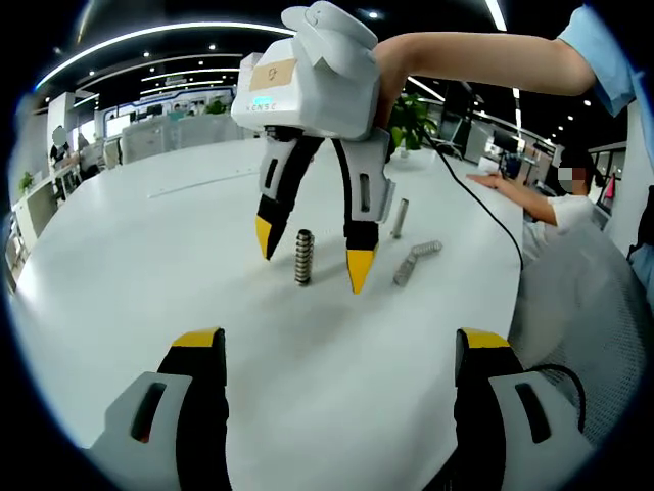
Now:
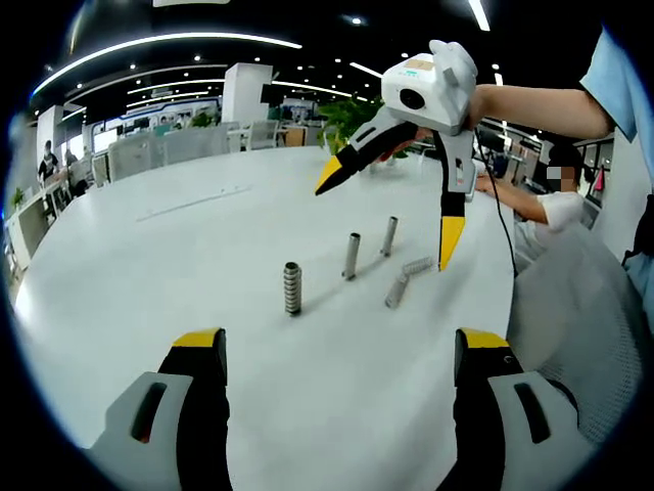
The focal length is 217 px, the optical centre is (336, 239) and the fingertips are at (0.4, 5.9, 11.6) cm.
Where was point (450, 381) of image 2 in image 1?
[451, 378]
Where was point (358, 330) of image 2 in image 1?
[366, 305]
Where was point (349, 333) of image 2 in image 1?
[358, 307]
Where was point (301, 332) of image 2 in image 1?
[310, 303]
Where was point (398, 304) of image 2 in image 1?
[407, 283]
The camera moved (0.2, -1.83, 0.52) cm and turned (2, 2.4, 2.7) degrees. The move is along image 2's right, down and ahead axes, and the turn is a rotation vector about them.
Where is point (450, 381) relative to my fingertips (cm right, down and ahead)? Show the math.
Same point in image 1: (451, 378)
Lens distortion: too large to triangulate
Depth ~ 14.0 cm
Right of the camera ~ 9.9 cm
Down from the camera ~ 12.4 cm
Offset = (right, down, depth) - fingertips = (9.9, 12.4, 14.0) - (0.4, 5.9, 11.6) = (9.5, 6.5, 2.4) cm
Is that point where the fingertips would close? no
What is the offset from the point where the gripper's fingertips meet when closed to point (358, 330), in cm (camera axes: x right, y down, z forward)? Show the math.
Same point in image 1: (366, 305)
Lens distortion: too large to triangulate
Depth ~ 18.9 cm
Right of the camera ~ 2.0 cm
Down from the camera ~ 8.6 cm
Offset = (right, down, depth) - fingertips = (2.0, 8.6, 18.9) - (0.4, 5.9, 11.6) = (1.6, 2.7, 7.3) cm
Is that point where the fingertips would close? no
